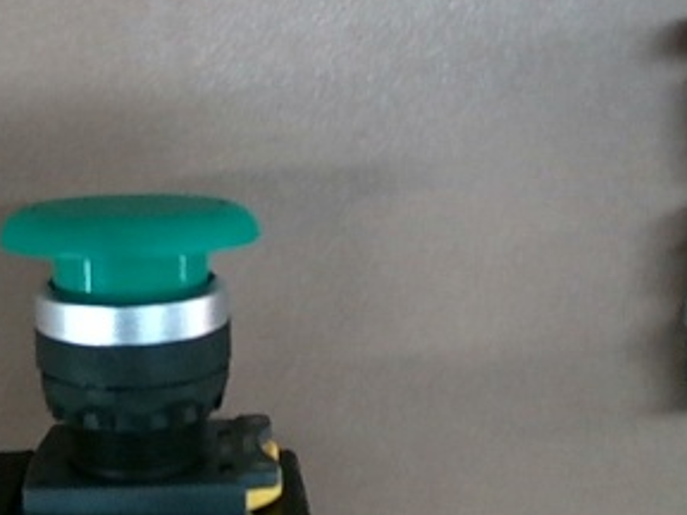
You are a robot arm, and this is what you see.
Distance from camera: which is greater, the green-capped button located at x=127, y=292 or the spot at x=423, y=282? spot at x=423, y=282
What is the depth value of the spot at x=51, y=370, in centimeters? Roughly is fine. 13
The spot at x=51, y=370 is how far from the spot at x=602, y=89, in centimeters? Roughly is fine. 12
How far is the spot at x=602, y=89 from where the picture was taken, in centimeters? Roughly is fine. 18
How far is the spot at x=666, y=382 from me, looking through this camera, in centimeters? Roughly is fine. 20
Where along the depth axis is the spot at x=13, y=499, counting from the camera, in centimeters? Roughly is fine. 14
Checking: how far is the spot at x=440, y=487 from my camera right now, in centimeters? Roughly is fine. 19
